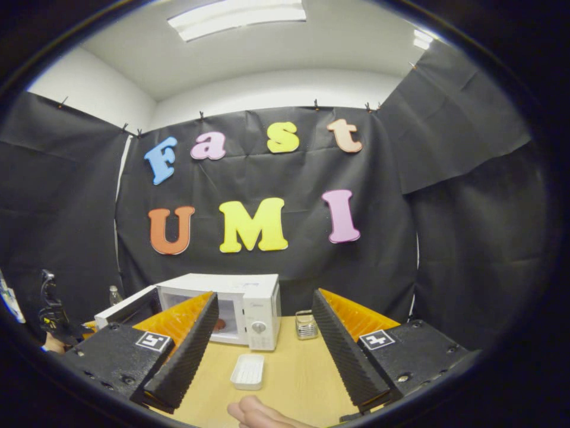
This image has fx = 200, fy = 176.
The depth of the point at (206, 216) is 39.4 inches.
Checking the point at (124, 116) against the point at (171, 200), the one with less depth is the point at (171, 200).
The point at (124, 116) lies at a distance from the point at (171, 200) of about 62.6 inches.
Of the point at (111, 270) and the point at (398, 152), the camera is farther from the point at (398, 152).
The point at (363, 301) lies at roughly 34.0 inches from the camera.
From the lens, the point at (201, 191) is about 40.5 inches away.
